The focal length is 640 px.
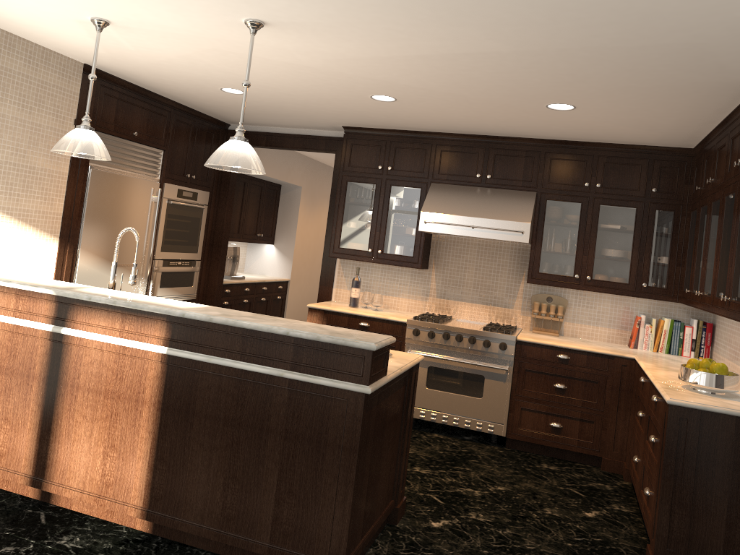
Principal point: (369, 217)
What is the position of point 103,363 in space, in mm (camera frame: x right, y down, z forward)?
(-1312, 719, 3142)

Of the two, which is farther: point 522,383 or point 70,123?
point 522,383

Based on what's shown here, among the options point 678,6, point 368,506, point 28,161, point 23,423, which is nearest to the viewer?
point 678,6

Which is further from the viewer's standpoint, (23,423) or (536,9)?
(23,423)

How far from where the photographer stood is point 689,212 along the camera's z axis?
512 centimetres

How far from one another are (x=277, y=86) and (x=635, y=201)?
305 centimetres

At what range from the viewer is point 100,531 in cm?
304

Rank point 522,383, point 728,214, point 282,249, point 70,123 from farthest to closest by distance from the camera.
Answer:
1. point 282,249
2. point 522,383
3. point 70,123
4. point 728,214

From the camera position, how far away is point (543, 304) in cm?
559

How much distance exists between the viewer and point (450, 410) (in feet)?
17.3

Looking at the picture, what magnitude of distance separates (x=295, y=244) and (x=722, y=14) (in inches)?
262

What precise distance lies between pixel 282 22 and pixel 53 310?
1.89 metres

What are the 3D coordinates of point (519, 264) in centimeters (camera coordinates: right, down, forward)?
(136, 43, 580)

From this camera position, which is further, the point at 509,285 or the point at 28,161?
the point at 509,285

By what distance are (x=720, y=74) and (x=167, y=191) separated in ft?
14.9

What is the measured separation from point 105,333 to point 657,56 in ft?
9.95

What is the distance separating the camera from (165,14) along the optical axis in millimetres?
3396

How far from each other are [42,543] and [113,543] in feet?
0.99

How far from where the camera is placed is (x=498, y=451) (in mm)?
5065

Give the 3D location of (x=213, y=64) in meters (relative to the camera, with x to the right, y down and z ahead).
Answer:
(-1.06, -1.04, 4.33)

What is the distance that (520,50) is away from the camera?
327cm

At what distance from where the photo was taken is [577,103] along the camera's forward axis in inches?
165

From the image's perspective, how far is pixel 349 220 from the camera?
601 cm
